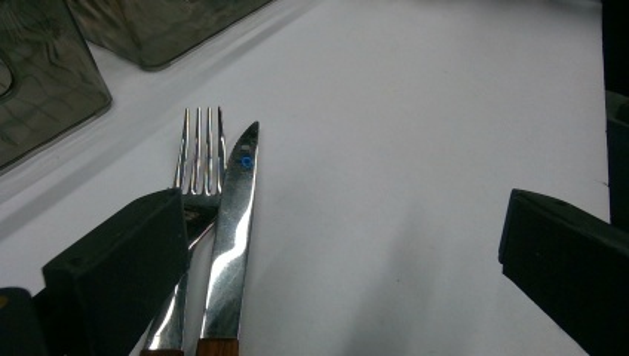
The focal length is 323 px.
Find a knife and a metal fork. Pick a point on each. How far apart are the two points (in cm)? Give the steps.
Knife: pixel (236, 215), depth ~ 13.9 cm
Metal fork: pixel (201, 148), depth ~ 16.4 cm
Offset in the image plane ~ 4.0 cm
Depth offset = 16.4 - 13.9 = 2.5 cm
Distance = sqrt(offset in the image plane**2 + depth offset**2) = sqrt(4.0**2 + 2.5**2) = 4.7 cm
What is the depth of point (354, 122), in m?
0.189
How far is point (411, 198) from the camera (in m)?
0.160
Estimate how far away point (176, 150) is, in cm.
16.4
